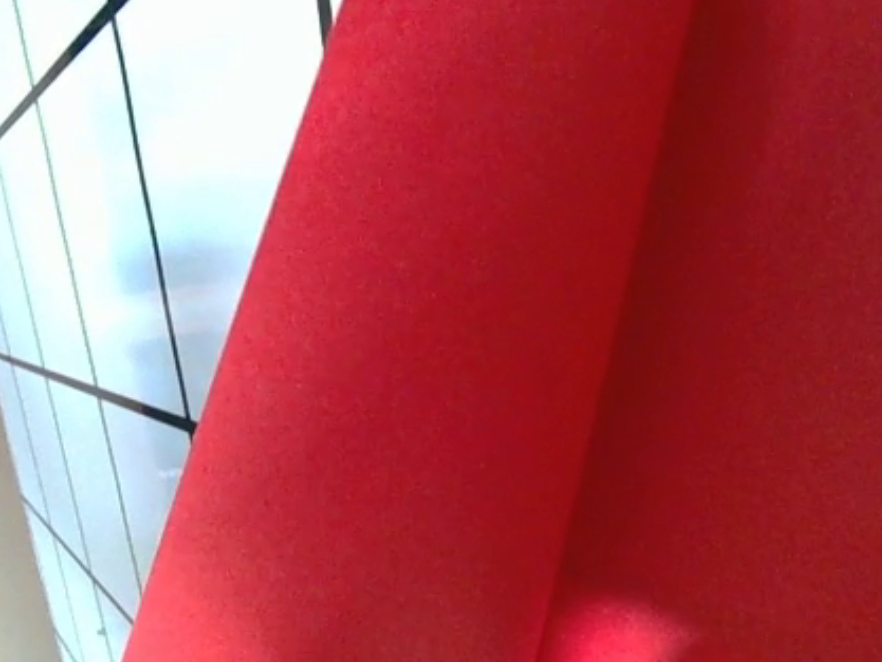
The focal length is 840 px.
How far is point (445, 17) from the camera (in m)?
0.078
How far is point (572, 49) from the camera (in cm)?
7.6
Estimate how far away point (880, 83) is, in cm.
6.0
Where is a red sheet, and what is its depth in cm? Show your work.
Pixel: (354, 576)
Edges: (223, 366), (581, 459)
Apparent span = sqrt((581 - 223)**2 + (459 - 366)**2) = 370 px
True span ~ 3.9 cm
Depth = focal length * true span / apparent span = 840 * 3.9 / 370 = 8.9 cm
